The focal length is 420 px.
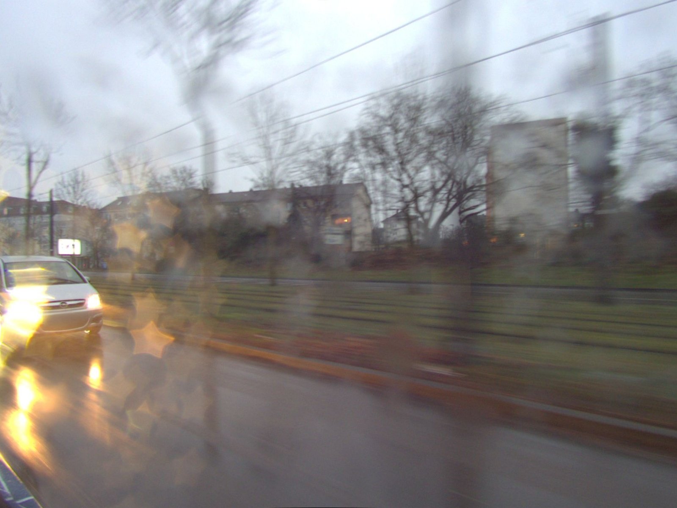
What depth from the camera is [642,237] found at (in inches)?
907

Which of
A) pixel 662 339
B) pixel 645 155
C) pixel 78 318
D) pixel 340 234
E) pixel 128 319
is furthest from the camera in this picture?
pixel 340 234

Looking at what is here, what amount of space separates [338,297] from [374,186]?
2519 cm

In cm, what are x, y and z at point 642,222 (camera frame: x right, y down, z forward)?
(1647, -165, 2337)

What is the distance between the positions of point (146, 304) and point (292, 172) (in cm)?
1155

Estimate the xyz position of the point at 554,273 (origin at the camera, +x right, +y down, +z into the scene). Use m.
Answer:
(11.42, 0.99, 22.75)

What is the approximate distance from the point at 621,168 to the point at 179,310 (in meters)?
26.1

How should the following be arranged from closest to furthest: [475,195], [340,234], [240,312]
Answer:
1. [240,312]
2. [475,195]
3. [340,234]

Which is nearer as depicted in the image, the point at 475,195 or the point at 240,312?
the point at 240,312

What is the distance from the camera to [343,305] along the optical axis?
41.7ft

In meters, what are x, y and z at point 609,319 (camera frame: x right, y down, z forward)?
(5.91, 1.38, 9.40)

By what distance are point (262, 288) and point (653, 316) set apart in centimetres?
1544

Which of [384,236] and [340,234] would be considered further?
[384,236]

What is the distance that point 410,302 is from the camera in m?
13.4

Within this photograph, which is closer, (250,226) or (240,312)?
(240,312)

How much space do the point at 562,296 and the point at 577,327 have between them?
54.5 feet

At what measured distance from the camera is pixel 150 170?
30465 millimetres

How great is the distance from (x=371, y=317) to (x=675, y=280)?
650 inches

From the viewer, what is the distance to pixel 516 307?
1197 centimetres

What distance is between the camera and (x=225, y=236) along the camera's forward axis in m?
48.7

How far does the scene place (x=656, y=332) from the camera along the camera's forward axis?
24.9 ft

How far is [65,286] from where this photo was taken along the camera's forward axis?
8424 millimetres

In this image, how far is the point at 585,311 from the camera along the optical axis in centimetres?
1145
